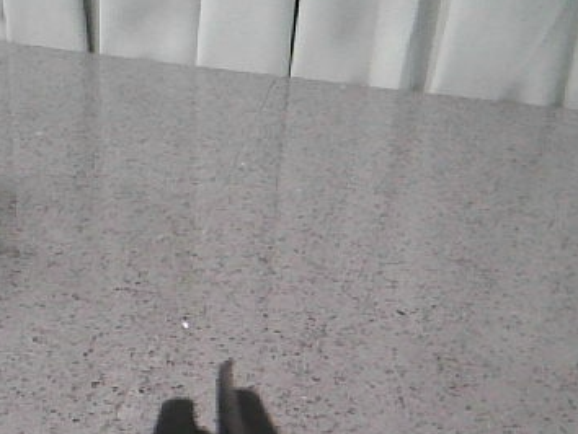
The z-distance from the camera to the point at (35,26) is 78.2 cm.
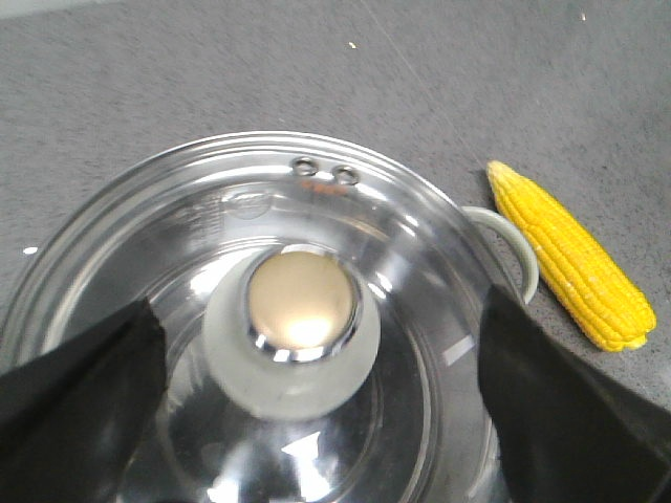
The z-distance from the camera to the point at (515,383) is 9.3 cm.
